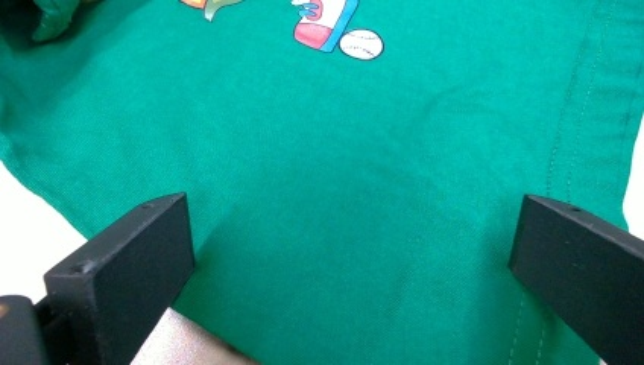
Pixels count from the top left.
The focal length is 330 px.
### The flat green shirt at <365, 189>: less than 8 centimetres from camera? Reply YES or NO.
NO

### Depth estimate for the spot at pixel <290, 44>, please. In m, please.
It's 0.128 metres away.

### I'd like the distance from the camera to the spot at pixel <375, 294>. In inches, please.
3.3 inches.

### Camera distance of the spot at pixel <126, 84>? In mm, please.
The spot at pixel <126, 84> sits about 116 millimetres away.

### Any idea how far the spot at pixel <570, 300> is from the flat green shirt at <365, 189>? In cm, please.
Around 5.4 centimetres.

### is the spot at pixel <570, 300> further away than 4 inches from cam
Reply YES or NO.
NO

